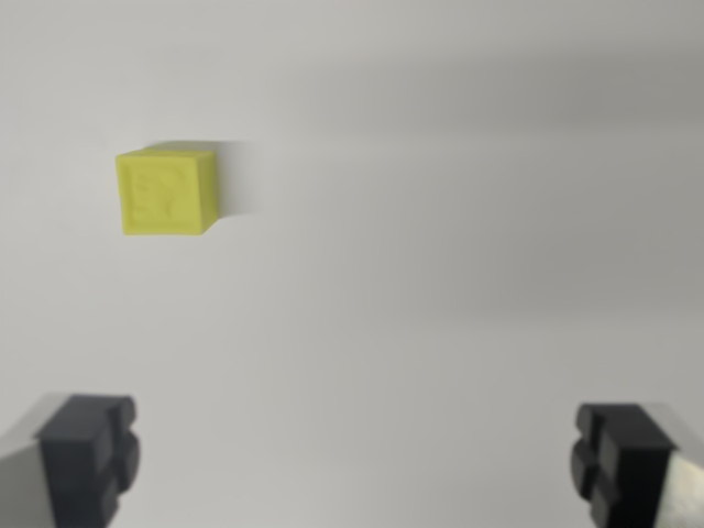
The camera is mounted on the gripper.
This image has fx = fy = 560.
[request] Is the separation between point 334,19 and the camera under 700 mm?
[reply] Yes.
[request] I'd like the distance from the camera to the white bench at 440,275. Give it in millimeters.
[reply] Approximately 455 mm.
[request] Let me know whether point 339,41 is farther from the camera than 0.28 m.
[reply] Yes.
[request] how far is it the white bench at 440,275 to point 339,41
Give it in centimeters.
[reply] Approximately 19.5 cm.
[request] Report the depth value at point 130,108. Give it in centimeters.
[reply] Approximately 41.3 cm.
